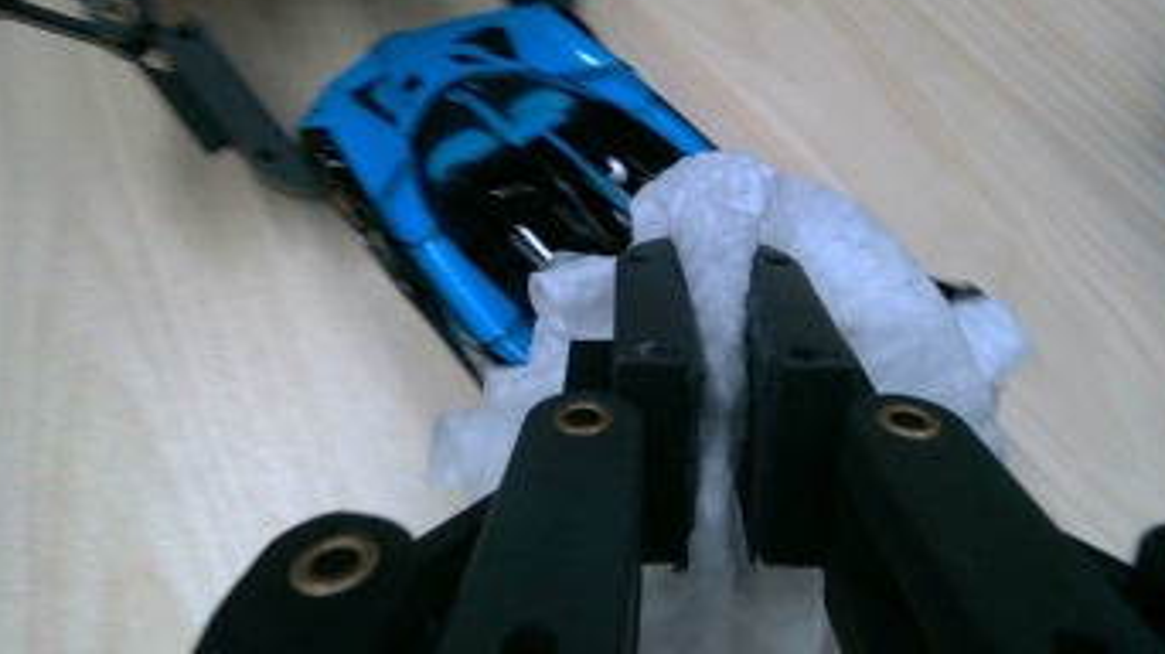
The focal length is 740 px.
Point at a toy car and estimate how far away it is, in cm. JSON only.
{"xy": [488, 134], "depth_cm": 15.2}
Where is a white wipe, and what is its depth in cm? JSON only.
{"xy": [941, 349], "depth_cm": 9.7}
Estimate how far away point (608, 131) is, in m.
0.154
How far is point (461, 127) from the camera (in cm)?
15.3
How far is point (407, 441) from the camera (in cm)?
13.8
